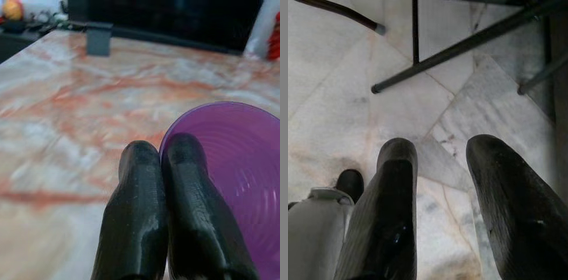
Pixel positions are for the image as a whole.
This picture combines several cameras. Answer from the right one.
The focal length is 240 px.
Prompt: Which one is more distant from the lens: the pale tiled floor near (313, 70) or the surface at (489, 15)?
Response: The surface at (489, 15) is the farther one.

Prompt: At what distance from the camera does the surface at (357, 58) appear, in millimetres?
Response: Maybe 630 mm.

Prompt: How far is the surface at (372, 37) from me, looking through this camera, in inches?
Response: Approximately 25.2 in.

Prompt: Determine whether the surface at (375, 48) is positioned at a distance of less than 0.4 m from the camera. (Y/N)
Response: N

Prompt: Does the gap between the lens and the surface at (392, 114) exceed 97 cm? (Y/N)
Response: N

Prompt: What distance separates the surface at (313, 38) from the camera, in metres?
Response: 0.614 m.

